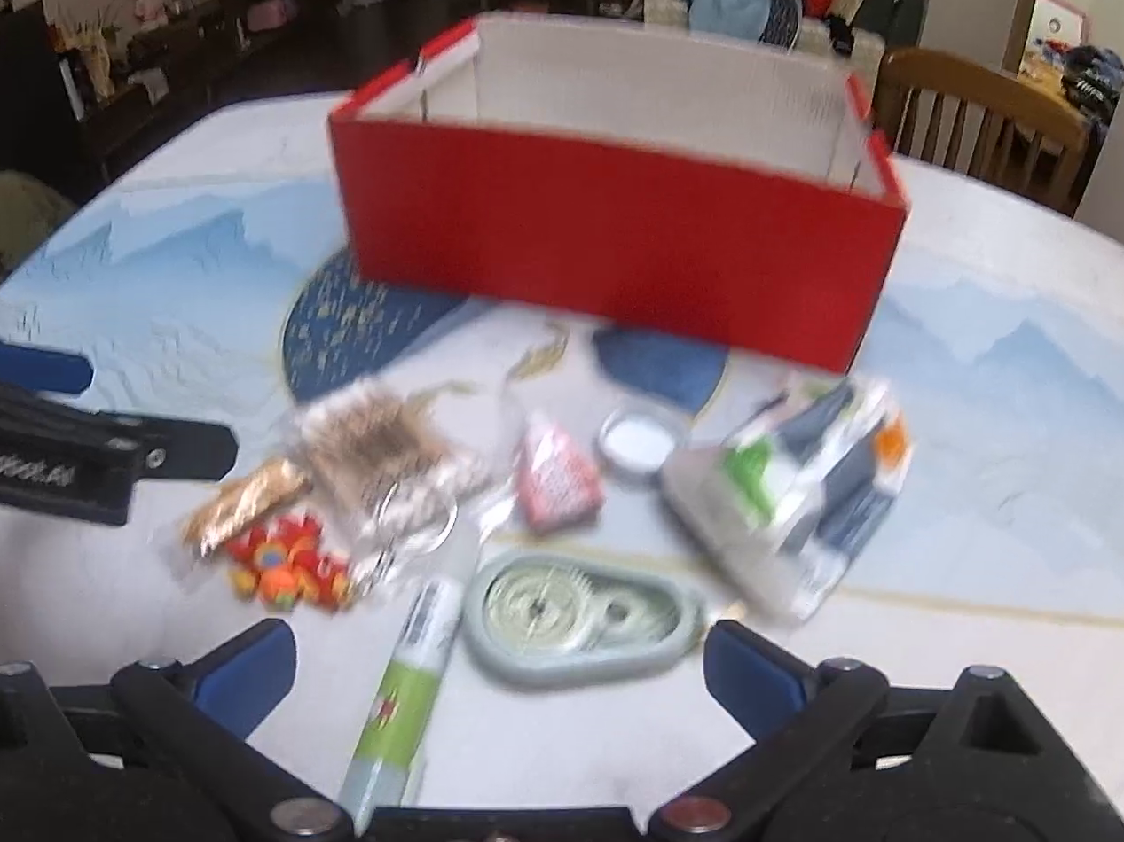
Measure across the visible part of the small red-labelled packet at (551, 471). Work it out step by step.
Physical size ≈ 3.1 cm
Opposite edges: (515, 479), (594, 462)
Size in the image = √((594 - 515)² + (479 - 462)²) = 81 px
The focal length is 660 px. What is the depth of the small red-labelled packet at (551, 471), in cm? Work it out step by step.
Depth = focal length × physical size / size in the image = 660 × 3.1 / 81 = 25.3 cm
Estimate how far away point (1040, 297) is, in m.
0.366
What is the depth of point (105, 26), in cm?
196.8
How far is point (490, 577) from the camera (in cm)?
23.5
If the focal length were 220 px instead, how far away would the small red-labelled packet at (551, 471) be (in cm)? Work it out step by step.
Depth = focal length × physical size / size in the image = 220 × 3.1 / 81 = 8.4 cm
